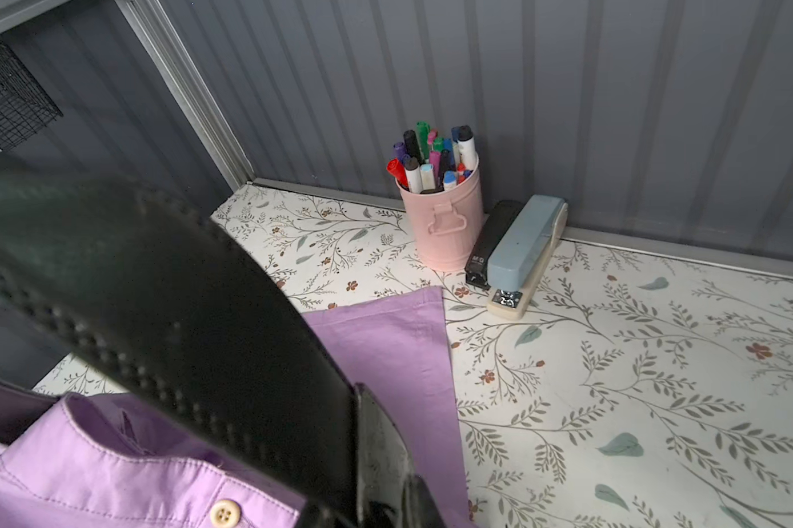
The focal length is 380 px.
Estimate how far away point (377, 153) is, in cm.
59.2
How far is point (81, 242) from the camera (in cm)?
6.0
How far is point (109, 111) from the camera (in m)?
0.64
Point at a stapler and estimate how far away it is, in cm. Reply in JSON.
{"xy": [519, 258], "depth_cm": 38.0}
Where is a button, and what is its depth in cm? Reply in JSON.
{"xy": [225, 512], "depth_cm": 20.8}
